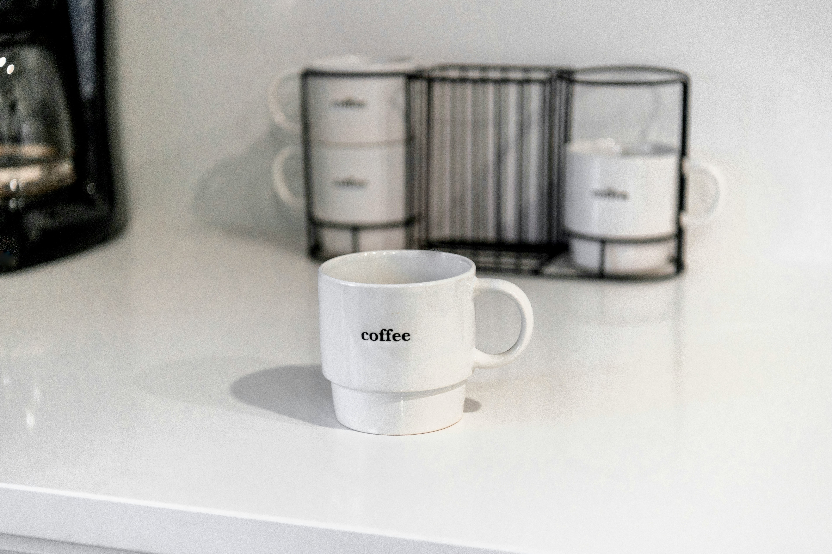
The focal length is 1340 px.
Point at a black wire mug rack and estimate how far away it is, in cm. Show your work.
Pixel: (524, 164)
Endpoints: (304, 167), (680, 164)
Apparent size = sqrt((680 - 304)^2 + (167 - 164)^2) = 376 px
Physical size: about 30.5 cm
Depth = focal length * physical size / apparent size = 1340 * 30.5 / 376 = 108.7 cm
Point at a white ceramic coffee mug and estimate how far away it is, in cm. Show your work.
Pixel: (404, 337)
Endpoints: (334, 405), (474, 270)
Apparent size = sqrt((474 - 334)^2 + (405 - 270)^2) = 194 px
Physical size: about 10.9 cm
Depth = focal length * physical size / apparent size = 1340 * 10.9 / 194 = 75.3 cm
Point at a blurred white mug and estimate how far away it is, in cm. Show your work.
Pixel: (627, 203)
Endpoints: (566, 226), (719, 172)
Apparent size = sqrt((719 - 566)^2 + (226 - 172)^2) = 162 px
Physical size: about 12.0 cm
Depth = focal length * physical size / apparent size = 1340 * 12.0 / 162 = 99.3 cm
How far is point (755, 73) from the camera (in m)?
1.019
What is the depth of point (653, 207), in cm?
98.4
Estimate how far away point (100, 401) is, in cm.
80.3
